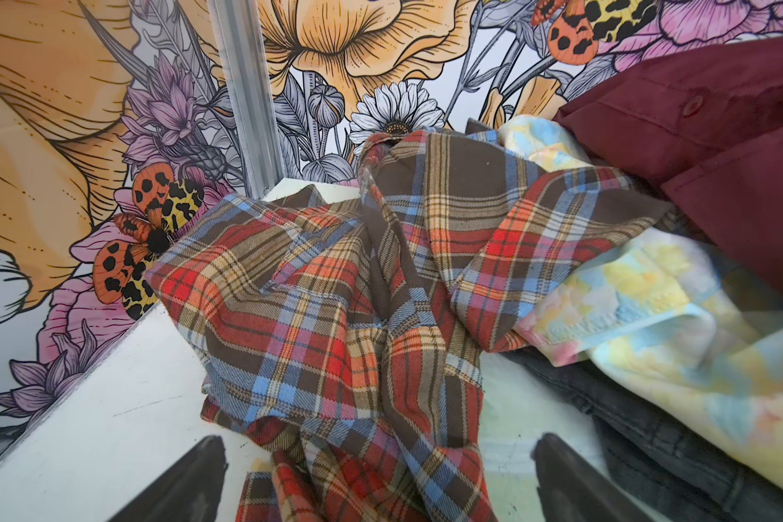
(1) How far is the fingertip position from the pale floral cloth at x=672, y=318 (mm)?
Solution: Approximately 143 mm
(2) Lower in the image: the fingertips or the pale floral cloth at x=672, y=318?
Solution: The fingertips
